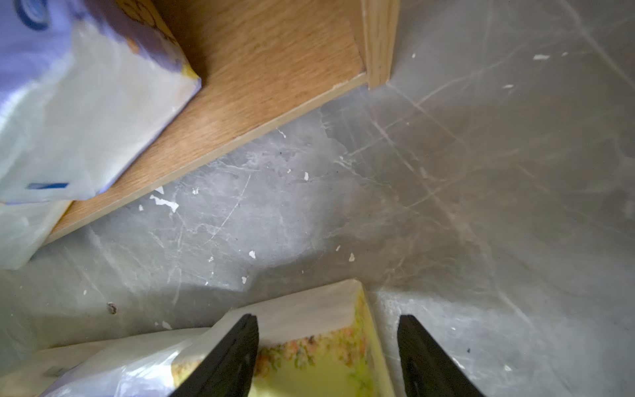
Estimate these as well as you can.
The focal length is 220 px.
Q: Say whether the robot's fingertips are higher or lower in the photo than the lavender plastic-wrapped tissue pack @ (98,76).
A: lower
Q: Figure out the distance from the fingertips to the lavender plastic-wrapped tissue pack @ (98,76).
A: 12.6 cm
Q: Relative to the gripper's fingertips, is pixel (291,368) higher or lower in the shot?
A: lower
